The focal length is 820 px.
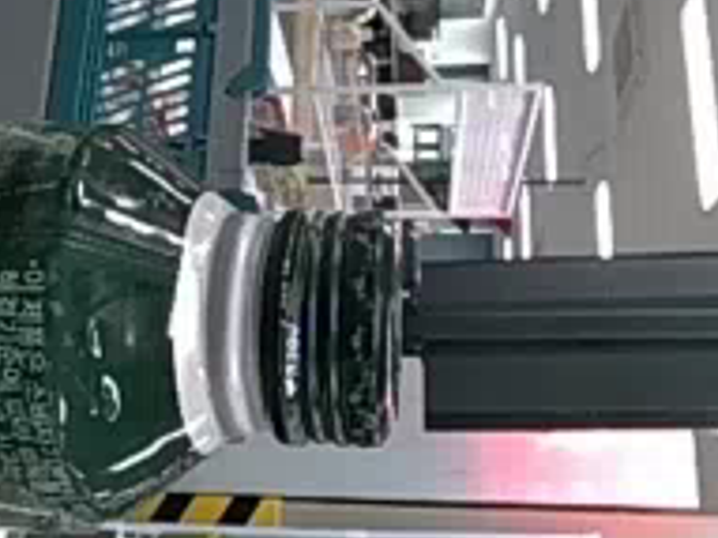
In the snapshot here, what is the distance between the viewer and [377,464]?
2.215 m

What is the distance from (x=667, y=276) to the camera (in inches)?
62.00

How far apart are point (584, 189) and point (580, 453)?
193.96 inches

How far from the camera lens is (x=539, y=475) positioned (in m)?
2.174

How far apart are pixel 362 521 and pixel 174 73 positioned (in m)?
1.743

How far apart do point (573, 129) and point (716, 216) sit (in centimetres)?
298.4

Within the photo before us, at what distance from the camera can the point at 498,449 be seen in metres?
2.205

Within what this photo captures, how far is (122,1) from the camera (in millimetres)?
646

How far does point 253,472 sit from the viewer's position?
2236mm

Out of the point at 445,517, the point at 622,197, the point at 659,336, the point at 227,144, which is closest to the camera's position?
the point at 227,144

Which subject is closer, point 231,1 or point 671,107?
point 231,1

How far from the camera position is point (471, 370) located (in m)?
1.542

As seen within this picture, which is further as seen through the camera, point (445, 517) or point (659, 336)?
point (445, 517)

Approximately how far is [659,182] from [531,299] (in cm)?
409.7

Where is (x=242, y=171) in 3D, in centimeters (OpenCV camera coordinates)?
(-8.5, -7.0, 59.1)

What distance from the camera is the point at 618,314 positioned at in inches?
58.68

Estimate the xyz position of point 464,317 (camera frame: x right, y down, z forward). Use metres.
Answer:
(0.188, 0.091, 1.510)

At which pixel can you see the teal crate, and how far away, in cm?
(234, 9), 63.2 cm
